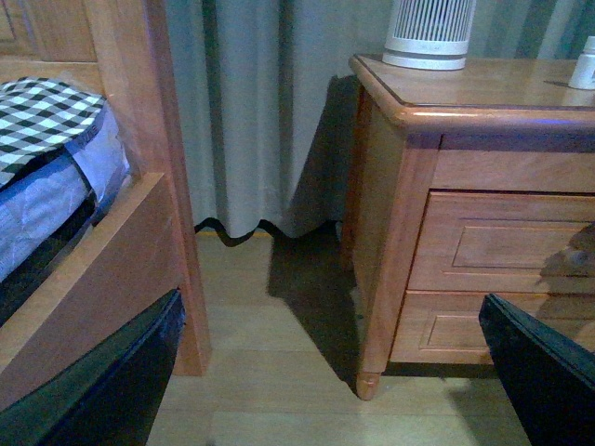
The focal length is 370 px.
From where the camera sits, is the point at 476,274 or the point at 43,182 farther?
the point at 476,274

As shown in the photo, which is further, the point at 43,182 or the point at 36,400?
the point at 43,182

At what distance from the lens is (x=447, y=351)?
1.951ft

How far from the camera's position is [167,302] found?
91 millimetres

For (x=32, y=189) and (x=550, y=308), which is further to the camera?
(x=550, y=308)

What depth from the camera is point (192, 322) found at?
1.886 feet

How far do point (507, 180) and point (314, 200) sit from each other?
577 mm

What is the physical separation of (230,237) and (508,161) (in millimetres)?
753

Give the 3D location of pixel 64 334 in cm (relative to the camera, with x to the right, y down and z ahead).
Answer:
(-16.3, 7.4, 25.8)

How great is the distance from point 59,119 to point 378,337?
478mm

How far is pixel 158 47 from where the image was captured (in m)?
0.404

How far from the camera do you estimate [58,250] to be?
11.88 inches

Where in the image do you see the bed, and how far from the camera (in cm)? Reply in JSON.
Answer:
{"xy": [56, 158], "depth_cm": 30.5}

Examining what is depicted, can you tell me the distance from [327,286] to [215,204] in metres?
0.372

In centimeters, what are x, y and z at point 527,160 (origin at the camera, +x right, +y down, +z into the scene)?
(25.0, -7.4, 40.0)

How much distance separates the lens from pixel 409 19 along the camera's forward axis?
1.810ft

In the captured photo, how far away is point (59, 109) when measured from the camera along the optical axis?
0.342 m

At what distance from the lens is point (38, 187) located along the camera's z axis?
0.284 m
